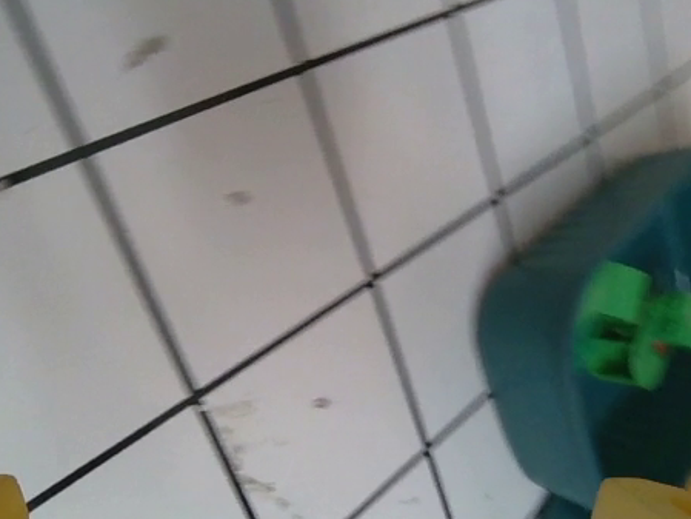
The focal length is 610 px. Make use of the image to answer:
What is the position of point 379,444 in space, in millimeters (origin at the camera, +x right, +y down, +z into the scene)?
(16, 90, 296)

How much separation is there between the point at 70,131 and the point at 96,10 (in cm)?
4.2

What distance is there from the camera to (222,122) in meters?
0.23

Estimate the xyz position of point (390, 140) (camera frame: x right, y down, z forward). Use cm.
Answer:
(2.0, -5.5, 29.0)

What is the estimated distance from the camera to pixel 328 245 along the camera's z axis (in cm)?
27.0

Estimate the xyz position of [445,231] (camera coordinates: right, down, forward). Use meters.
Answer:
(0.051, -0.014, 0.318)

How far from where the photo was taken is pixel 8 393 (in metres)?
0.19

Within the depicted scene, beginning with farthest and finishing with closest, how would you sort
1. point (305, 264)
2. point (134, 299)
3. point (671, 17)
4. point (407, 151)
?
point (671, 17) → point (407, 151) → point (305, 264) → point (134, 299)

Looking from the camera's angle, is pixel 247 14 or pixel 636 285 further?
pixel 636 285

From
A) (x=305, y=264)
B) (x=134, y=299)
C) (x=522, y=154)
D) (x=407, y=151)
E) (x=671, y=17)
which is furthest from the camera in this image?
(x=671, y=17)

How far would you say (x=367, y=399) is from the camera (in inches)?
11.40

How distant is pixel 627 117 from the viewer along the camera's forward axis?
1.402ft

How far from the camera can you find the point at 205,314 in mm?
233

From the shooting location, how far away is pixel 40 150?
19.2 centimetres

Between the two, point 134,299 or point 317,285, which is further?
point 317,285

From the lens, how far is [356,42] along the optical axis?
27.4cm

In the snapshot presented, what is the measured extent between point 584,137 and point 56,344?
33.2cm

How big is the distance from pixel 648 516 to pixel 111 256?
17.9cm

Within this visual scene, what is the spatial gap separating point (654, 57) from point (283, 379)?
1.187 ft

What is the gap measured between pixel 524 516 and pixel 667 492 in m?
0.33

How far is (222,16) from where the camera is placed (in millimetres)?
232

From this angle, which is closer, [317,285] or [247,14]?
[247,14]
